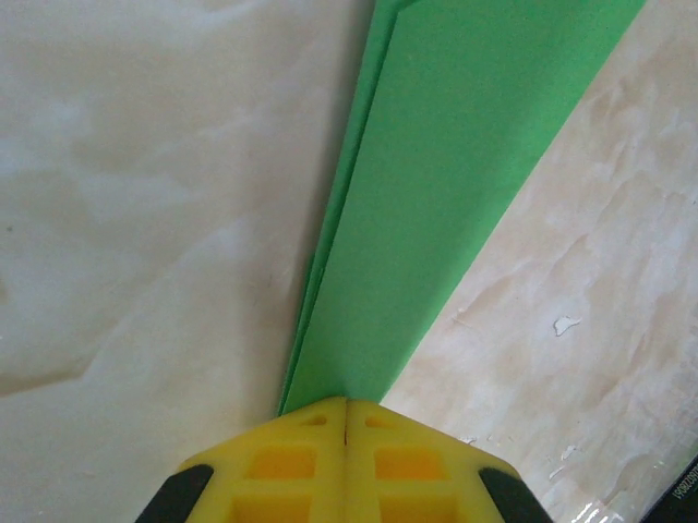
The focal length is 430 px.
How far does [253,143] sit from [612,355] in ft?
0.566

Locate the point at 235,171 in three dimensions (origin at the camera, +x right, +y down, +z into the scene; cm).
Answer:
(-1.6, -1.4, 6.5)

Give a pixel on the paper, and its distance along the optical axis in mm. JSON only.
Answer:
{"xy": [458, 196], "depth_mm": 90}

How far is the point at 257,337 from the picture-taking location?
7.6 cm

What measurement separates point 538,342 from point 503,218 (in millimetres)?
51

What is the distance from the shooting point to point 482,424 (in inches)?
5.15

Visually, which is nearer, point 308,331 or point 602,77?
point 308,331

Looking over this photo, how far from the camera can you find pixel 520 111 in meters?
0.094

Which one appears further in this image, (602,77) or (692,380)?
(692,380)

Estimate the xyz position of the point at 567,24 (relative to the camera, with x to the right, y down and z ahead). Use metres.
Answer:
(0.050, -0.053, 0.093)

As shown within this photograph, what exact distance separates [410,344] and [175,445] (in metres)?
0.053

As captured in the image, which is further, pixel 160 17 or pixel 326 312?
pixel 326 312

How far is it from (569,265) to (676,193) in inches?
2.68

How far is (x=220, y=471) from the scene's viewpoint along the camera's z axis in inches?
2.45

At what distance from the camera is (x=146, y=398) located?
2.69 inches

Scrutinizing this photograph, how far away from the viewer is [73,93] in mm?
51

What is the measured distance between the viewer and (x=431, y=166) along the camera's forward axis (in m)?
0.083

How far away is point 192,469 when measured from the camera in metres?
0.062
